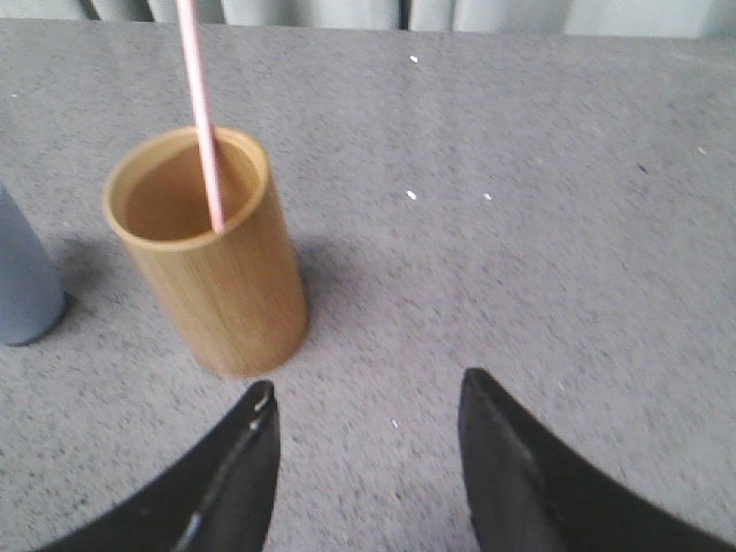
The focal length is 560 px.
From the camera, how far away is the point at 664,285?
0.375 m

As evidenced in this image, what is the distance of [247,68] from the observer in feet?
1.840

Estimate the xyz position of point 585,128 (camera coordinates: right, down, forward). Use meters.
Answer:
(0.186, -0.113, 0.478)

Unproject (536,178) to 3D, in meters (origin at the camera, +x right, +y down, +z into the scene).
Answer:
(0.134, -0.066, 0.444)

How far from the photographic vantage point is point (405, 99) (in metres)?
0.517

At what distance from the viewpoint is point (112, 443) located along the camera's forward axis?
0.328 metres

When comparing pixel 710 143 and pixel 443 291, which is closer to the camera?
pixel 443 291

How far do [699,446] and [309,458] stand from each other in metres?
0.212

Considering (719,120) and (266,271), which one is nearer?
(266,271)

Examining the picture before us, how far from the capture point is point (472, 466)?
0.336 feet

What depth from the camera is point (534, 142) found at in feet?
1.546

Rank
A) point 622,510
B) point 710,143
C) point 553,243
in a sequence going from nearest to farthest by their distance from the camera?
point 622,510 < point 553,243 < point 710,143

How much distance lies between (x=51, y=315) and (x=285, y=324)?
0.165m

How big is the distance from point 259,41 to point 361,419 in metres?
0.426

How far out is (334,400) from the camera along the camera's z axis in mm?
337

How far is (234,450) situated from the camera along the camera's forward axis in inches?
3.32

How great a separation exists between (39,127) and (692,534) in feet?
1.924

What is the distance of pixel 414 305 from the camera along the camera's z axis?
37.6 centimetres

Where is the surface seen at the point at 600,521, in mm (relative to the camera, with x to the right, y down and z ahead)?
(26, 29, 64)

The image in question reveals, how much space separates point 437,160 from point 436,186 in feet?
0.101

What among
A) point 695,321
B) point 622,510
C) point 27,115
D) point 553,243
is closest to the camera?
point 622,510

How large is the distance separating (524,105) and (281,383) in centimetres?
32.7
